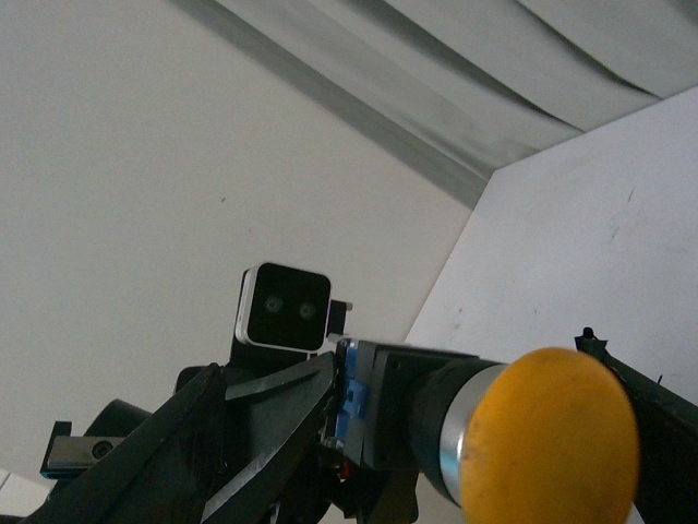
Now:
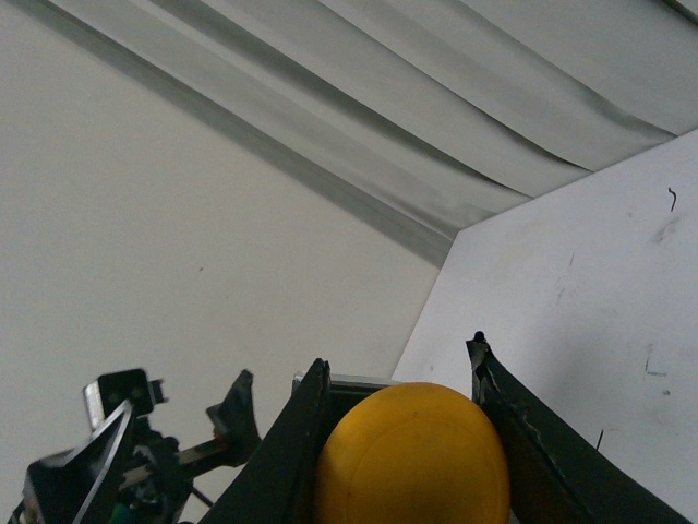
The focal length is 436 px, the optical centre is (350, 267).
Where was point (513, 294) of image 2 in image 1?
[557, 234]
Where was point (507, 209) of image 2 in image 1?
[553, 144]
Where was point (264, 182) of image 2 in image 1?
[291, 109]
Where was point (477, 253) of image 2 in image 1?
[515, 193]
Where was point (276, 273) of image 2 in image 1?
[301, 207]
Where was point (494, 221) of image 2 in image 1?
[537, 158]
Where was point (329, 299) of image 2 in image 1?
[356, 237]
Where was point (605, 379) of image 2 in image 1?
[668, 321]
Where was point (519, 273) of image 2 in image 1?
[566, 212]
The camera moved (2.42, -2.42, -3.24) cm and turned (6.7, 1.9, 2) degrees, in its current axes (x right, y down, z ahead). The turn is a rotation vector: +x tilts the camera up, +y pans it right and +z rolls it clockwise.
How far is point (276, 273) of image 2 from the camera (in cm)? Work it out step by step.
Same point in image 1: (301, 207)
Lens distortion: small
Without the rotation = (301, 207) rotated by (-6.7, -1.9, -2) degrees = (286, 260)
Parallax in y = 260 - 273 = -13 px
Pixels from centre = 260 - 267 = -7 px
Depth = (focal length * move down - pixels from centre * move ahead) / parallax = (436 * (-2.42) - (-7) * (-3.24)) / (-13) = (-1055.12 - 22.68) / (-13) = -1077.8 / (-13) = 82.9 cm
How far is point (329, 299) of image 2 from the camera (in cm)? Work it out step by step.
Same point in image 1: (356, 237)
Lens distortion: small
Without the rotation = (356, 237) rotated by (-6.7, -1.9, -2) degrees = (341, 288)
Parallax in x = 341 - 329 = 12 px
Pixels from centre = 341 - 350 = -9 px
Depth = (focal length * move right - pixels from centre * move ahead) / parallax = (436 * 2.42 - (-9) * (-3.24)) / 12 = (1055.12 - 29.16) / 12 = 1025.96 / 12 = 85.5 cm
